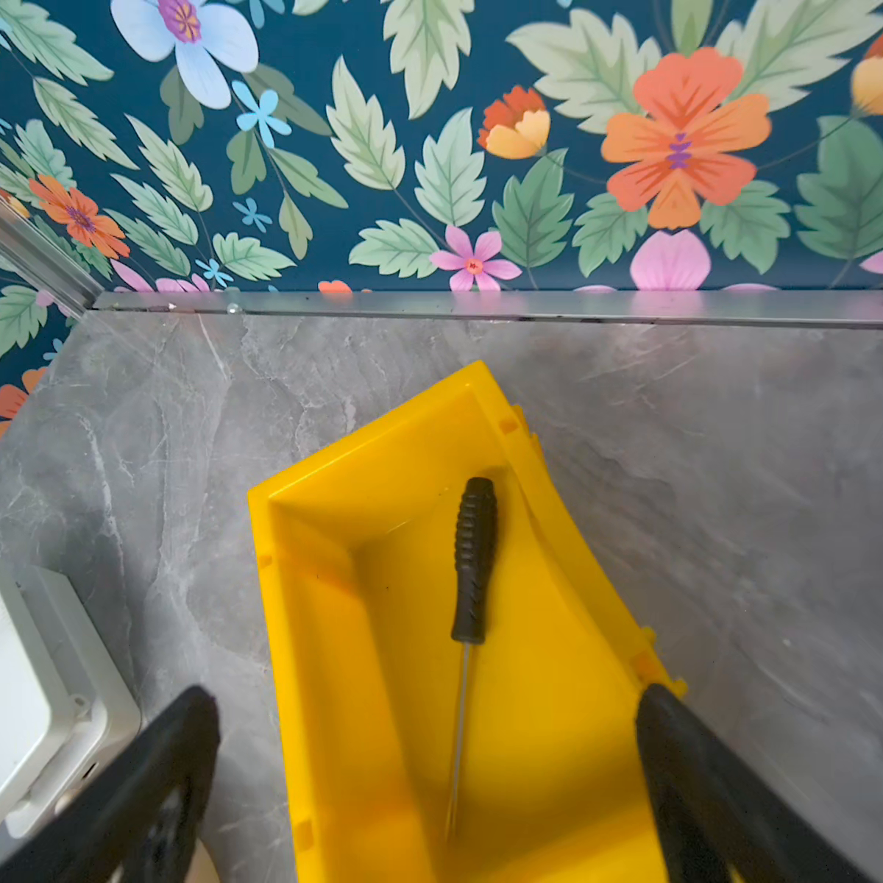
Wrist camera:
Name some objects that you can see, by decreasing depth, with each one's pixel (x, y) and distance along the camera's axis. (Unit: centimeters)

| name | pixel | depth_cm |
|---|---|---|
| yellow plastic bin | [353, 540] | 26.6 |
| black screwdriver | [475, 536] | 23.8 |

